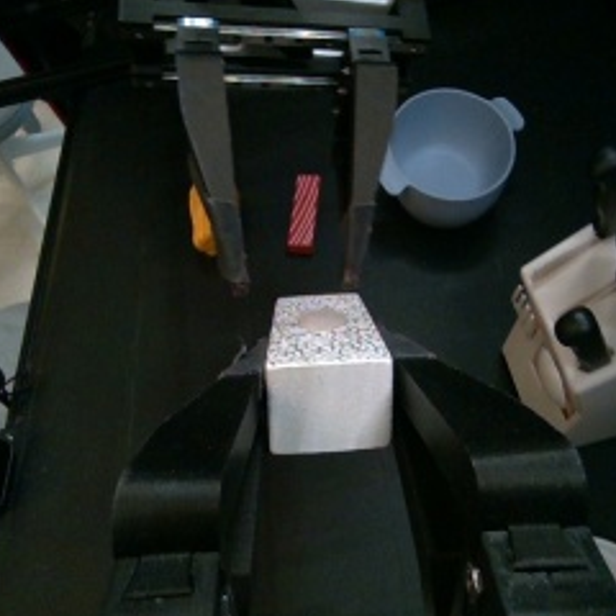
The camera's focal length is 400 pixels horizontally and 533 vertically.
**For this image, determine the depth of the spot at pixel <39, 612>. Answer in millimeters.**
Depth: 306 millimeters.

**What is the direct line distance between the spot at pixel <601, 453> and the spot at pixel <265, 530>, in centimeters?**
Approximately 26.5 centimeters.

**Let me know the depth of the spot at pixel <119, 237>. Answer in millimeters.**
About 457 millimeters from the camera.

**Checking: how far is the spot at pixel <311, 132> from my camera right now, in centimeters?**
About 49.8 centimeters from the camera.

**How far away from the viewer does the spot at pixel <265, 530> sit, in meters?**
Somewhere near 0.315 meters.

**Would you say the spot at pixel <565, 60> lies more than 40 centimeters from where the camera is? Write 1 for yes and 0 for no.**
1

